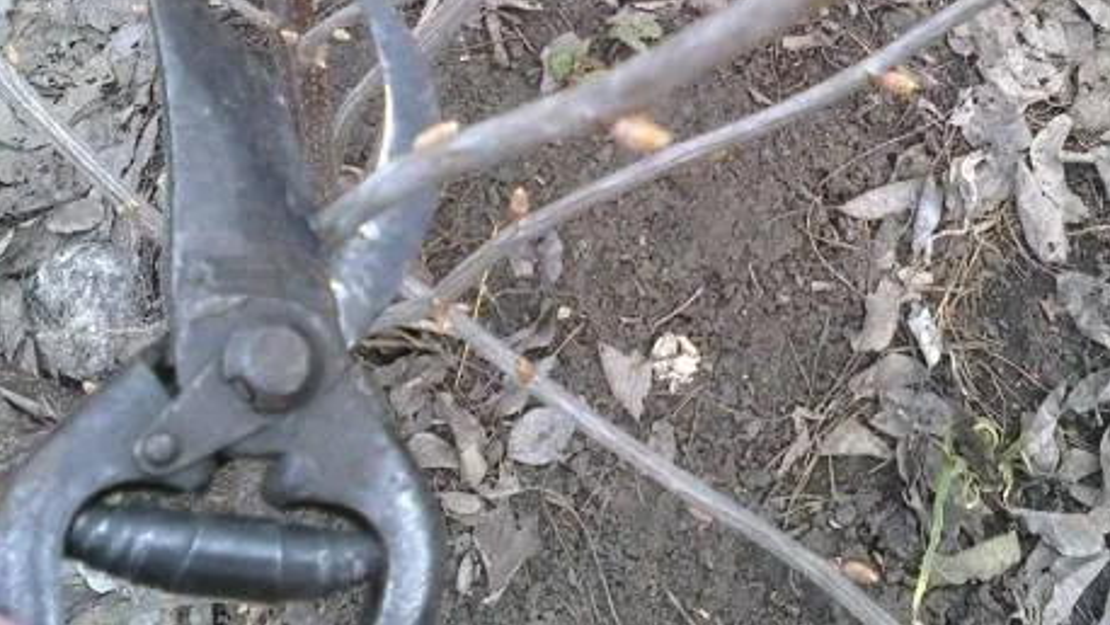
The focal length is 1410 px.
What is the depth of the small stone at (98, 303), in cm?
45.2
